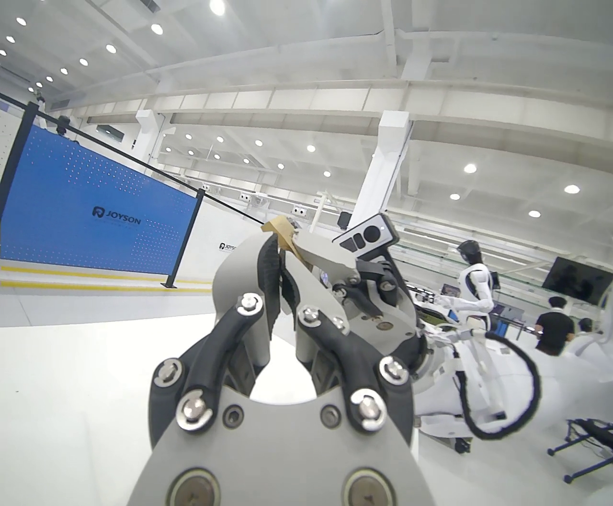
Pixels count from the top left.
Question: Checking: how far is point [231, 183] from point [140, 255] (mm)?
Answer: Somewhere around 5332 mm.

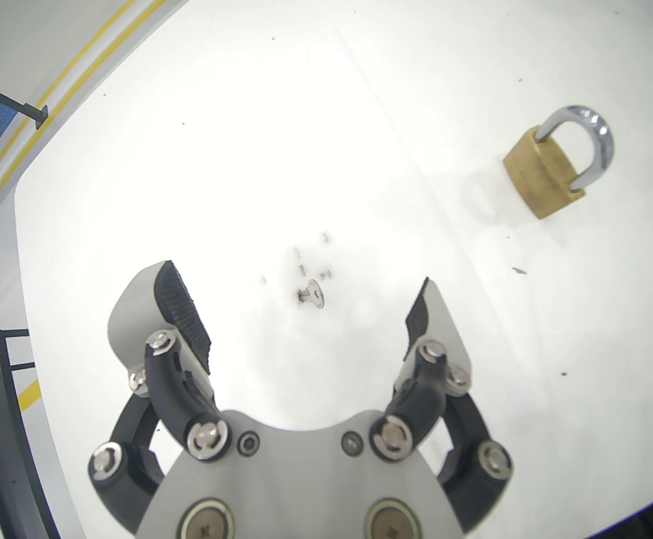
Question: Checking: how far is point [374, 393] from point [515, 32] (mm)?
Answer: Somewhere around 274 mm.

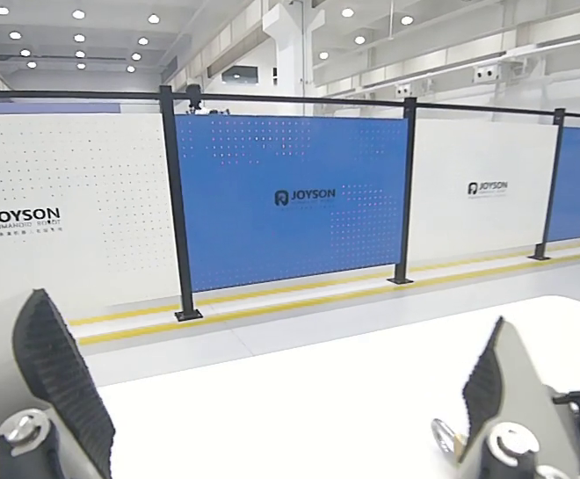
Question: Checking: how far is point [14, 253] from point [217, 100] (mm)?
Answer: Somewhere around 1235 mm.

